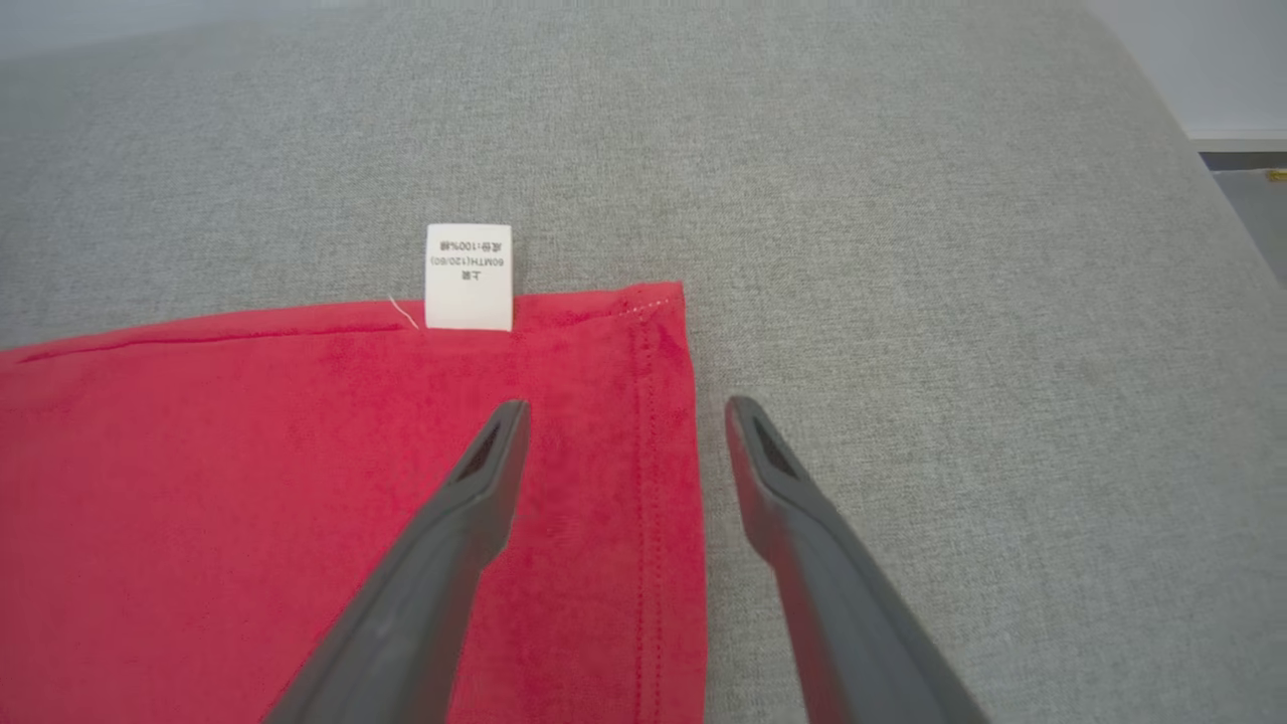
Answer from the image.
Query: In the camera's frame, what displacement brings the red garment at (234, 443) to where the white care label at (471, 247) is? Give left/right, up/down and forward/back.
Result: 7.6 cm to the right, 6.2 cm up, 0.1 cm forward
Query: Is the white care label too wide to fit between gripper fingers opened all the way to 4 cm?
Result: nope
